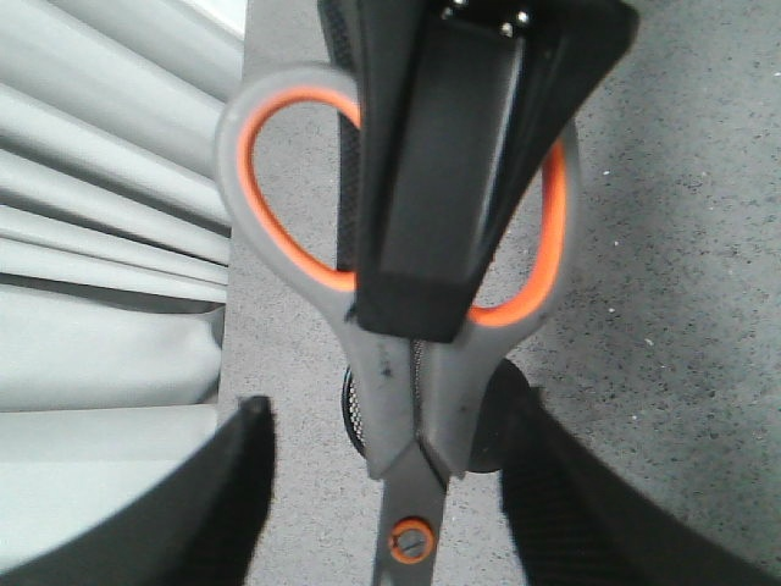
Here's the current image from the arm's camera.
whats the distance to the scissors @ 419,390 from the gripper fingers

Estimated at 0.012 m.

